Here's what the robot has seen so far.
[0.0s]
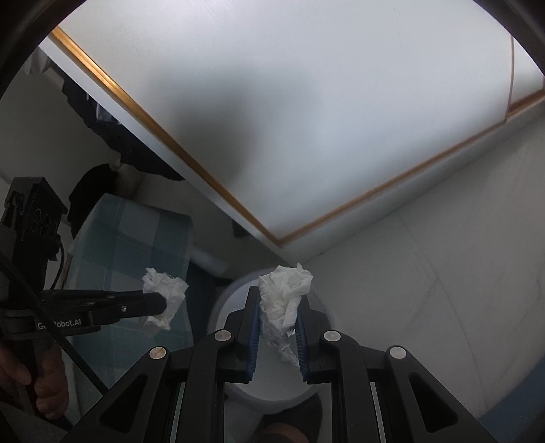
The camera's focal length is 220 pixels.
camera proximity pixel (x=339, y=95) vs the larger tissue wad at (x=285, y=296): the larger tissue wad at (x=285, y=296)
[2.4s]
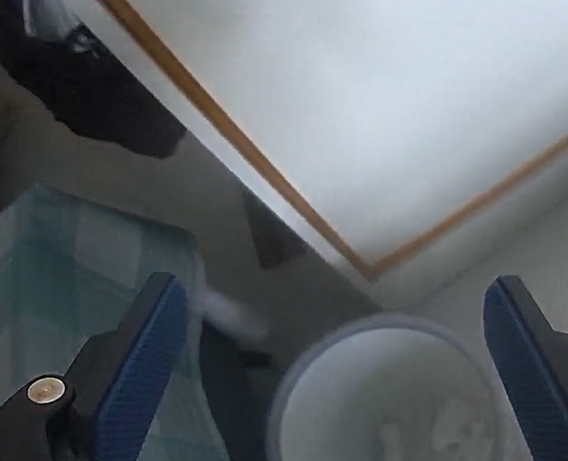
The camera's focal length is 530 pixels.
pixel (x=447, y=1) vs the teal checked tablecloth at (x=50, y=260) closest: pixel (x=447, y=1)
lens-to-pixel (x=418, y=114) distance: 413 mm
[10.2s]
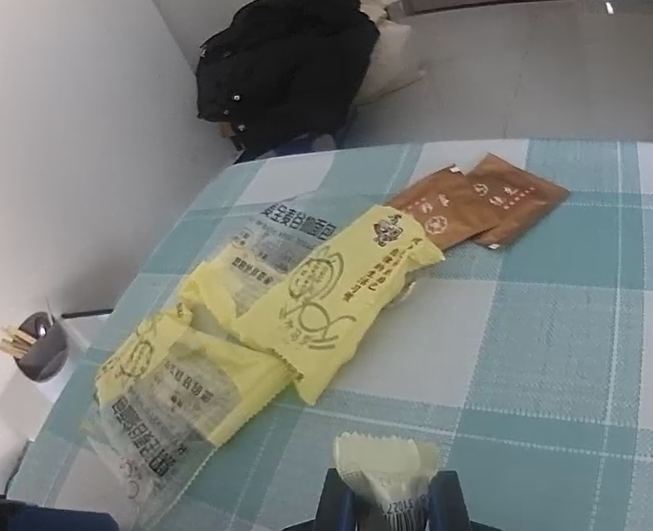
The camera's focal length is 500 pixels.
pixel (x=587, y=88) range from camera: 1190 mm
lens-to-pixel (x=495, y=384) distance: 195 mm
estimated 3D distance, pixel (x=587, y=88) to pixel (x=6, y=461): 1673 mm
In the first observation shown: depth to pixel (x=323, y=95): 225 mm
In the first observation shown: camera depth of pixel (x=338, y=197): 383 mm
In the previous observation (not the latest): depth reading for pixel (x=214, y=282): 870 mm
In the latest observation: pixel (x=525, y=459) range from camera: 165 mm
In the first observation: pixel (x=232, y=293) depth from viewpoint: 308 mm
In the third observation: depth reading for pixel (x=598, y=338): 188 mm
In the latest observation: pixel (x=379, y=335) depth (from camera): 241 mm
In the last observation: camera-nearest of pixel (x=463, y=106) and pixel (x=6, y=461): pixel (x=6, y=461)
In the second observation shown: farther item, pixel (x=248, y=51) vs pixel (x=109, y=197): pixel (x=109, y=197)
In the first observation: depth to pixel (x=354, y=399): 42 mm
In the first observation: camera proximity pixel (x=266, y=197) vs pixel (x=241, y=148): pixel (x=241, y=148)
